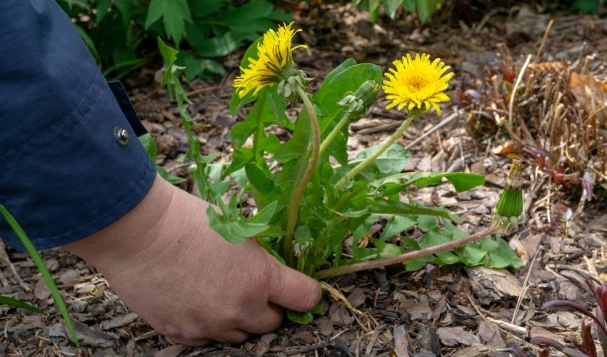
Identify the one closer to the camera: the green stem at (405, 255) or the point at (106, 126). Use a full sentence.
When the green stem at (405, 255) and the point at (106, 126) are compared by distance to the camera, the closer is the point at (106, 126).
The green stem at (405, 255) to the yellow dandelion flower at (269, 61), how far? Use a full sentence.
The straight-line distance between the green stem at (405, 255) and the yellow dandelion flower at (269, 61) is 0.139 metres.
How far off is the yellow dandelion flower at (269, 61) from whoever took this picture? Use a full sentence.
The camera is separated from the yellow dandelion flower at (269, 61) by 0.484 metres.
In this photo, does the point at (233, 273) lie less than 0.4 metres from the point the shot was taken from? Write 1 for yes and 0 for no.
0
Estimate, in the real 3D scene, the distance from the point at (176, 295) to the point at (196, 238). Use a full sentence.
Taking depth into account, the point at (176, 295) and the point at (196, 238) are 0.031 metres apart.
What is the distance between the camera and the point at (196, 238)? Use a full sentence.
By my estimate, the point at (196, 238) is 0.514 metres from the camera.
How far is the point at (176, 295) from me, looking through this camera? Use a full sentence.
From the lens, the point at (176, 295) is about 0.512 metres away.
